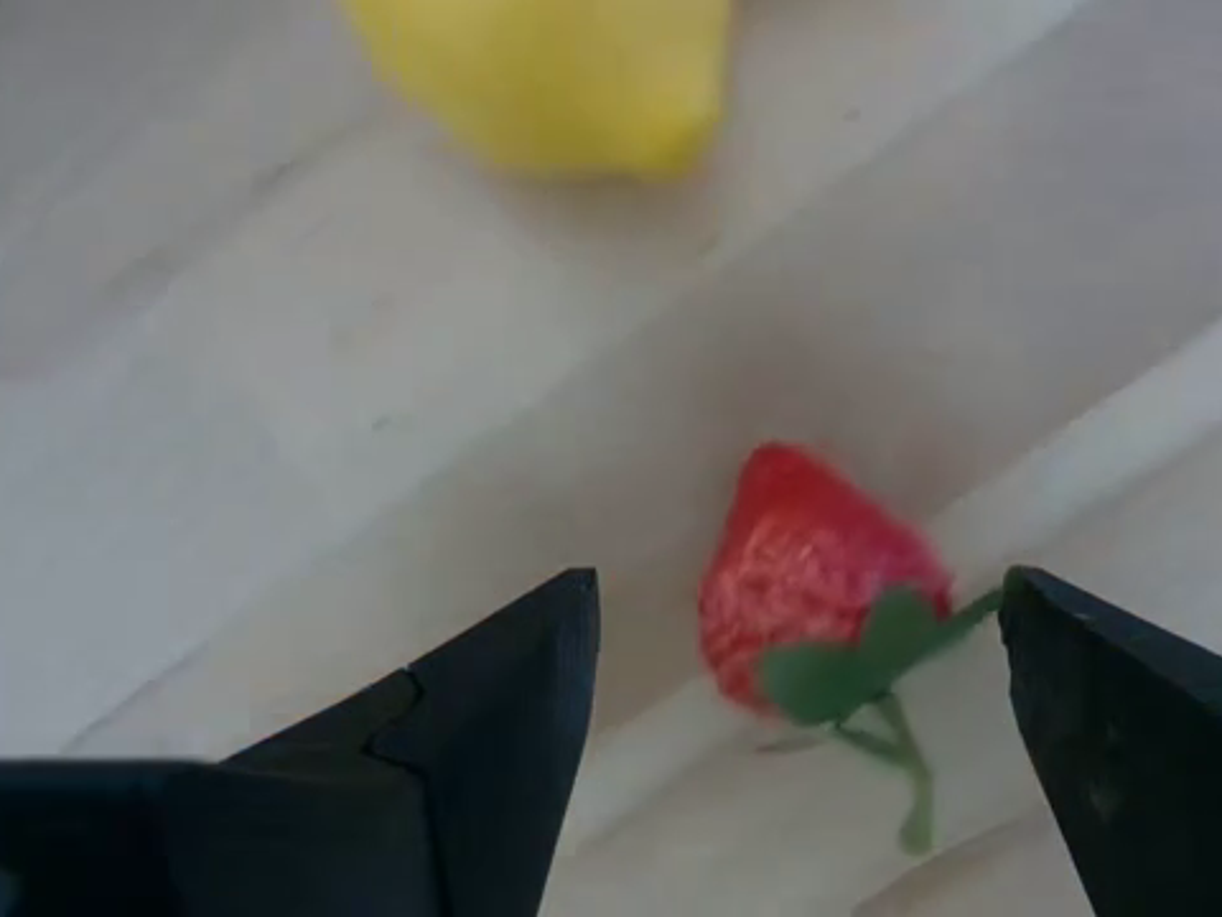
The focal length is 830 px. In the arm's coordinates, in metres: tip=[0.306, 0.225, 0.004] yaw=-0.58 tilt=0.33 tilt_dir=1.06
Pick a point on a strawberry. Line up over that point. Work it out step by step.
Strawberry: at (805, 592)
Going straight down, the gripper lands at: (780, 611)
Offset right in the picture ~ 0.002 m
Offset up in the picture ~ 0.005 m
Picture right, in the arm's axes = (cos(yaw), sin(yaw)) = (cos(-0.58), sin(-0.58)) = (0.836, -0.548)
Picture up, in the arm's axes = (-sin(yaw), cos(yaw)) = (0.548, 0.836)
Move = offset right * picture right + offset up * picture up = 0.002 * (0.836, -0.548) + 0.005 * (0.548, 0.836) = (0.004, 0.003) m
Goal = tip + move = (0.306, 0.225) + (0.004, 0.003) = (0.310, 0.228) m
Length of the move = sqrt(0.004**2 + 0.003**2) = 0.005 m
Lined up to begin with (within 0.02 m)? 0.005 < 0.02, so yes
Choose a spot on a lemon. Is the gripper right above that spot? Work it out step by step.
Lemon: at (551, 75)
Going straight down, the gripper lands at: (780, 611)
Offset right in the picture ~ -0.026 m
Offset up in the picture ~ 0.062 m
Picture right, in the arm's axes = (cos(yaw), sin(yaw)) = (cos(-0.58), sin(-0.58)) = (0.836, -0.548)
Picture up, in the arm's axes = (-sin(yaw), cos(yaw)) = (0.548, 0.836)
Move = offset right * picture right + offset up * picture up = -0.026 * (0.836, -0.548) + 0.062 * (0.548, 0.836) = (0.012, 0.066) m
Goal = tip + move = (0.306, 0.225) + (0.012, 0.066) = (0.318, 0.291) m
Length of the move = sqrt(0.012**2 + 0.066**2) = 0.067 m
Lined up (within 0.02 m)? 0.067 >= 0.02, so no
